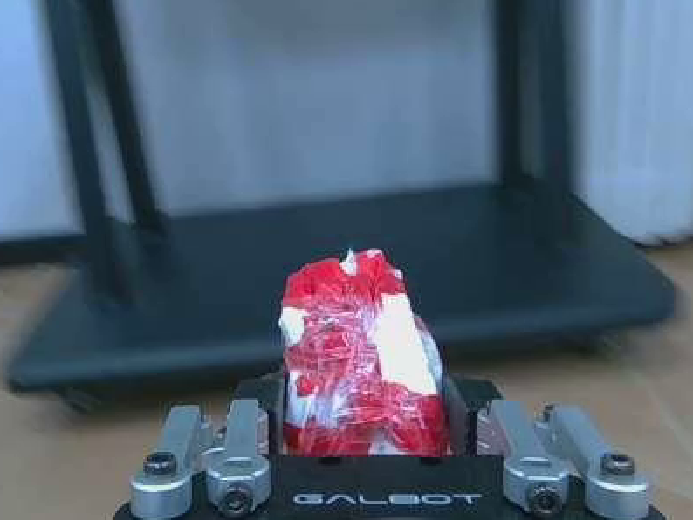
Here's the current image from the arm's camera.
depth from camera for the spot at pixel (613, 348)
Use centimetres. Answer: The range from the camera to the spot at pixel (613, 348) is 75.9 cm.
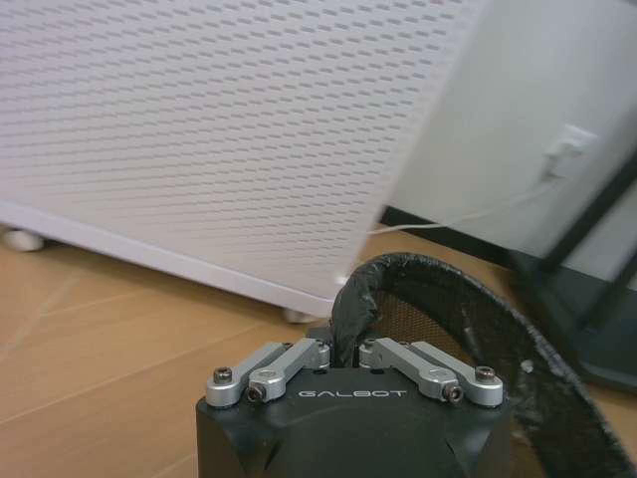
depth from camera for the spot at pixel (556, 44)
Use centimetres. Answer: The range from the camera to the spot at pixel (556, 44) is 88.0 cm.
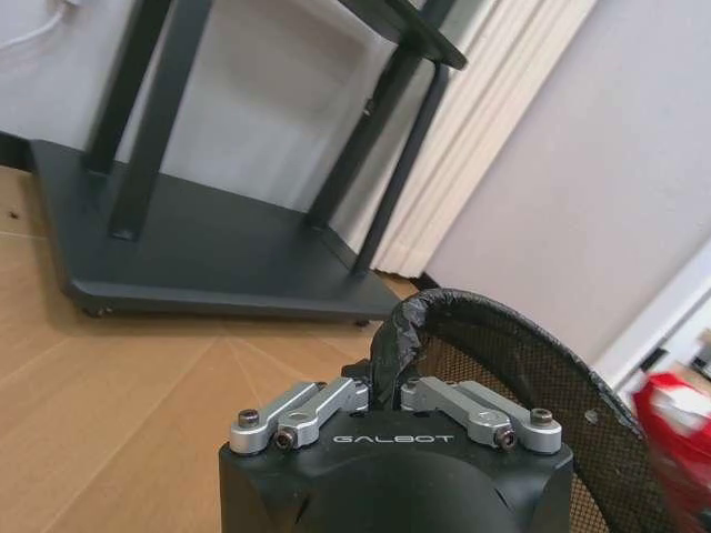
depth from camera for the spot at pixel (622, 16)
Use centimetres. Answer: The range from the camera to the spot at pixel (622, 16) is 113.9 cm.
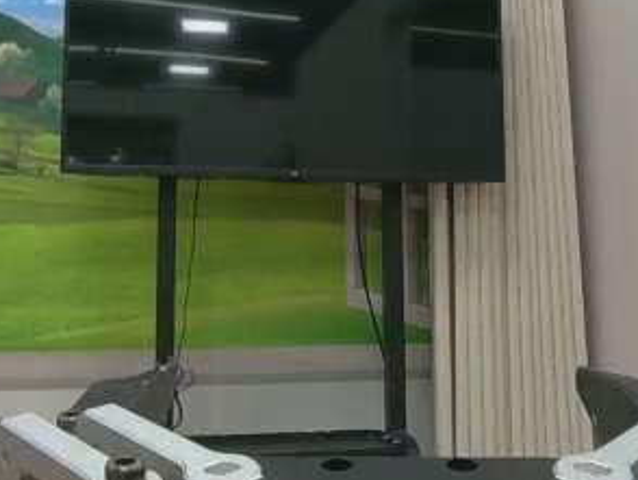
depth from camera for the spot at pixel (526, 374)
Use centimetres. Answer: The range from the camera to the spot at pixel (526, 374) is 195.9 cm.
